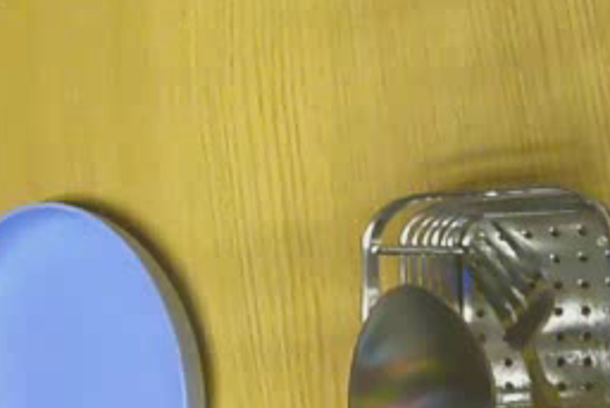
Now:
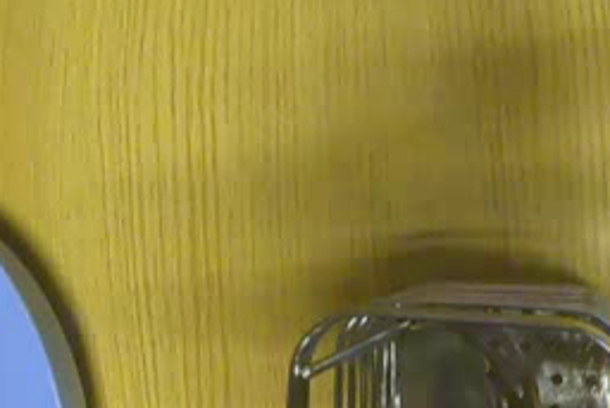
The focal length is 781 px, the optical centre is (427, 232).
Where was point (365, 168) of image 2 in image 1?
[420, 144]
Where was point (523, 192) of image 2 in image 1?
[556, 165]
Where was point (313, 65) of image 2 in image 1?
[372, 68]
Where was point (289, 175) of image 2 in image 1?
[361, 157]
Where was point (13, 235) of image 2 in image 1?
[134, 226]
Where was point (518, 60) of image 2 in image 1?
[534, 57]
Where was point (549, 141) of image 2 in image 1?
[571, 123]
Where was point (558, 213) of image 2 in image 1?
[589, 183]
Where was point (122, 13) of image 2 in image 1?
[214, 42]
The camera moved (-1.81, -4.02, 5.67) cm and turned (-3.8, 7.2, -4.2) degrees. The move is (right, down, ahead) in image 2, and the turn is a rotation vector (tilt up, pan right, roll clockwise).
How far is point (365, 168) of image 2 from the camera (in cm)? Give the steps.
Match in image 1: (420, 144)
Lens distortion: too large to triangulate
Depth by eye ≈ 26.0 cm
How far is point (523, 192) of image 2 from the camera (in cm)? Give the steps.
Match in image 1: (556, 165)
Lens distortion: too large to triangulate
Depth by eye ≈ 24.5 cm
